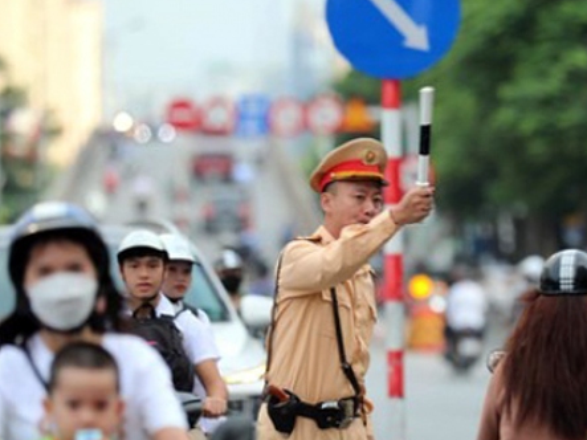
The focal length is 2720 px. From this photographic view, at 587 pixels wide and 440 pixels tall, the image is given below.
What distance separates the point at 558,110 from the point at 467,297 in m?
6.57

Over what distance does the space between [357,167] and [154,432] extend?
9.34ft

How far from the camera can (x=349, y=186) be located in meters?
9.05

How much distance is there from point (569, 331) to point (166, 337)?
290cm

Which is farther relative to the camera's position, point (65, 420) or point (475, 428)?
point (475, 428)

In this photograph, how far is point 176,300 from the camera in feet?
36.5

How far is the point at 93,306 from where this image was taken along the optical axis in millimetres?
6329

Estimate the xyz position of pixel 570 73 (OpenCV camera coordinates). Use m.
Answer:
(4.68, -2.47, 46.00)

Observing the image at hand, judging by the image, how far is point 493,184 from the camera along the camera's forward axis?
61738 mm

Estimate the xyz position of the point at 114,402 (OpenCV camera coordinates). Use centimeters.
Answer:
(-41, 41, 619)

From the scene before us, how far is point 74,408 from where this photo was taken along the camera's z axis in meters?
6.14

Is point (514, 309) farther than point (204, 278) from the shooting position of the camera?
Yes

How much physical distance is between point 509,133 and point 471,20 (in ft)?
7.87

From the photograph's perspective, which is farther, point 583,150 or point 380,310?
point 380,310

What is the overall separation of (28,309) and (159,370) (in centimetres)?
35

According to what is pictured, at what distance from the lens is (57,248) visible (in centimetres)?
630

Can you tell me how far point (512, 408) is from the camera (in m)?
7.83

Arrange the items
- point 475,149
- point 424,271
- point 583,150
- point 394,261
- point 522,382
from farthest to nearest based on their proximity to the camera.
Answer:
point 424,271
point 475,149
point 583,150
point 394,261
point 522,382

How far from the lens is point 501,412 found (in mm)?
7941

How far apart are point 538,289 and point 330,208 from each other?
4.52 ft

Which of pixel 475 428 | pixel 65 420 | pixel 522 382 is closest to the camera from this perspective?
pixel 65 420

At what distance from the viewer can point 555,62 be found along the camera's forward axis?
46599 millimetres

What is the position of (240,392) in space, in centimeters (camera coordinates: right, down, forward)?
(-27, 89, 1407)
